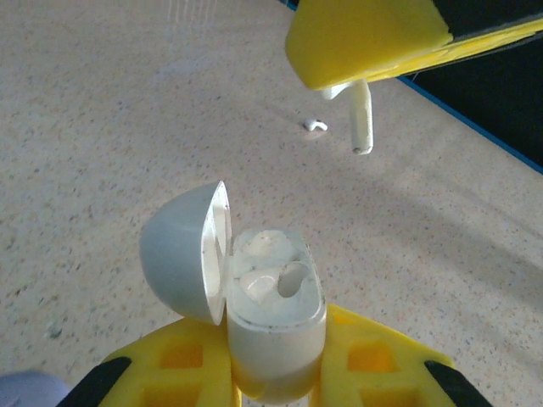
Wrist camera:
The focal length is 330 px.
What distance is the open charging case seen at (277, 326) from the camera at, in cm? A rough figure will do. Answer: Approximately 6 cm.
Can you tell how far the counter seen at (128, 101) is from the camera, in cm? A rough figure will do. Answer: Depth: 32 cm.
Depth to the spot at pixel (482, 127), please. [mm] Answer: The spot at pixel (482, 127) sits about 620 mm away.
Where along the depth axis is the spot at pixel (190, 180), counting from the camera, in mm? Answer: Close to 282 mm.
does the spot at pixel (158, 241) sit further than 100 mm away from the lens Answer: No
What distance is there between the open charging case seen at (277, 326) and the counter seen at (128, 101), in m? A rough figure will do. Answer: It's about 0.33 m.
